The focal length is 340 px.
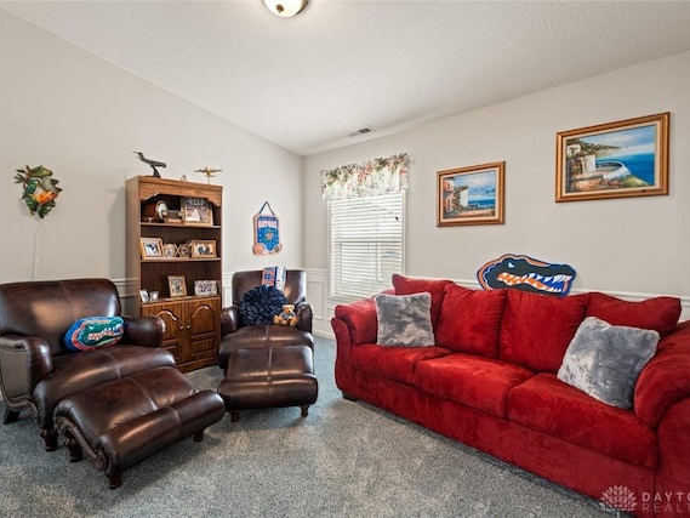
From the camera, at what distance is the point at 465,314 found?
105 inches

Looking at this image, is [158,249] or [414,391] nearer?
[414,391]

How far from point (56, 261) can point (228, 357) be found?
5.76 ft

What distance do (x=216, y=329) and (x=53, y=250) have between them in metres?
1.57

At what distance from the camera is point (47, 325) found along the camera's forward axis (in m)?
2.46

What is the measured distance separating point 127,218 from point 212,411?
7.59ft

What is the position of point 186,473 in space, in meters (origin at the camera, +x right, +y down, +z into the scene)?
(-0.86, 1.16, 1.86)

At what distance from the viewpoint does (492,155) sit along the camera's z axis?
3.14 m

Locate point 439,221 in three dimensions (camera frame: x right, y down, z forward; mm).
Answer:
(966, -384, 3506)

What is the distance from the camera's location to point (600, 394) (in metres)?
1.76

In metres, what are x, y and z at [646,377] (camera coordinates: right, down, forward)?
(1.41, 0.55, 1.60)

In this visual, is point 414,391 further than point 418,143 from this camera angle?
No

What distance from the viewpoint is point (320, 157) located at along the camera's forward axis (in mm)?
4701

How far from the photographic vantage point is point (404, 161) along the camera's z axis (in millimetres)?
3754

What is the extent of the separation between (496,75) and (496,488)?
279cm

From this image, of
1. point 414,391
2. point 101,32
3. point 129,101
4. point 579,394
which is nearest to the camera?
point 579,394

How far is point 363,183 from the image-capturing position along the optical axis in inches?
163

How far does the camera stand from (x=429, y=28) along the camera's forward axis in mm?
2262

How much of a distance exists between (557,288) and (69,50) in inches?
182

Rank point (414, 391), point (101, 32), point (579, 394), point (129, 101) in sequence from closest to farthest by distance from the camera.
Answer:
point (579, 394), point (414, 391), point (101, 32), point (129, 101)

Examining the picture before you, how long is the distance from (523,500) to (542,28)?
2.69m

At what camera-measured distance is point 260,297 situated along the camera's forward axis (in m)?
3.49
